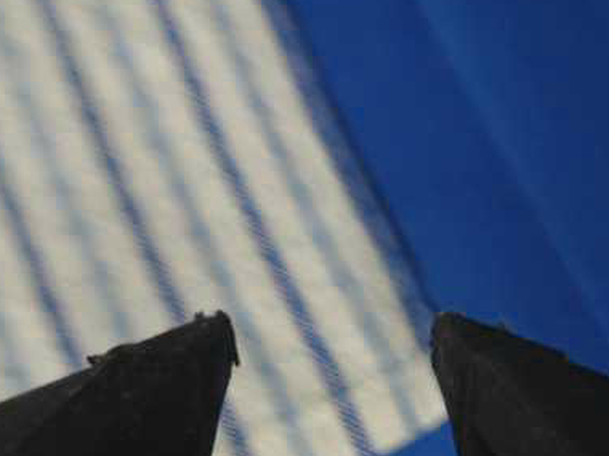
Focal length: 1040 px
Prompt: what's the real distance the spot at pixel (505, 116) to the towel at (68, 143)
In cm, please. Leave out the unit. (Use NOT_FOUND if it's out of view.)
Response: 11.4

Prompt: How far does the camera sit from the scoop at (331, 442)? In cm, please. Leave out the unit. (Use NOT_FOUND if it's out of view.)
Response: NOT_FOUND

